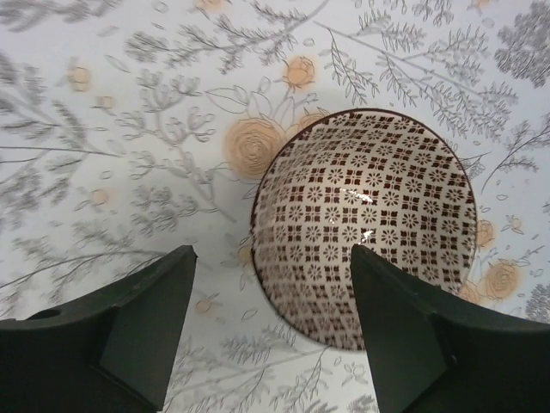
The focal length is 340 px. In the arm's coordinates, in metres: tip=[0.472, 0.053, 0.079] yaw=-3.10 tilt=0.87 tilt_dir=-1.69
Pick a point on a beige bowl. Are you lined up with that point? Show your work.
Beige bowl: pixel (365, 176)
Spot straight below the gripper: (268, 250)
Gap right in the image ≈ 0.066 m
Gap up in the image ≈ 0.038 m
Image right, in the arm's axes = (cos(yaw), sin(yaw)) = (cos(-3.10), sin(-3.10)) = (-0.999, -0.042)
Image up, in the arm's axes = (-sin(yaw), cos(yaw)) = (0.042, -0.999)
Move = gap right × image right + gap up × image up = 0.066 × (-0.999, -0.042) + 0.038 × (0.042, -0.999) = (-0.064, -0.041) m
Target = tip + move = (0.472, 0.053) + (-0.064, -0.041) = (0.408, 0.012) m
Length of the move = √((-0.064)² + (-0.041)²) = 0.076 m
Lined up (within 0.02 m)? 0.076 ≥ 0.02, so no
